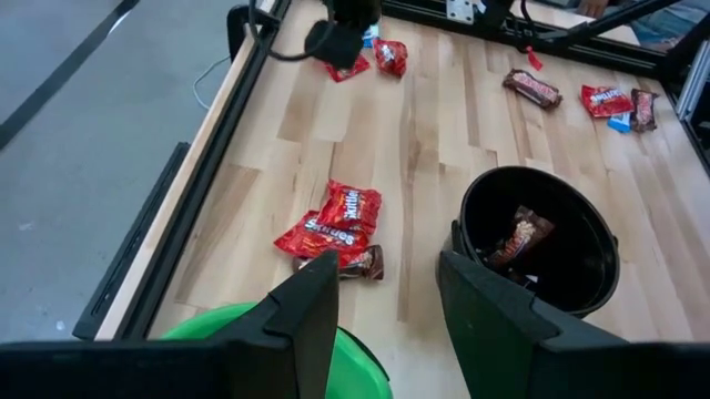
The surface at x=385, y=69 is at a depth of 56.5 centimetres.
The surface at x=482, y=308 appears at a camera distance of 7.7 centimetres.
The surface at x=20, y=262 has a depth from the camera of 111.7 centimetres.
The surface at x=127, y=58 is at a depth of 165.0 centimetres.
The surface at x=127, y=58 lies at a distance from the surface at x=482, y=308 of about 204.1 centimetres.
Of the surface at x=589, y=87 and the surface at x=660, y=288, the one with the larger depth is the surface at x=589, y=87.
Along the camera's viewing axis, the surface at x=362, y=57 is 57.8 centimetres out.
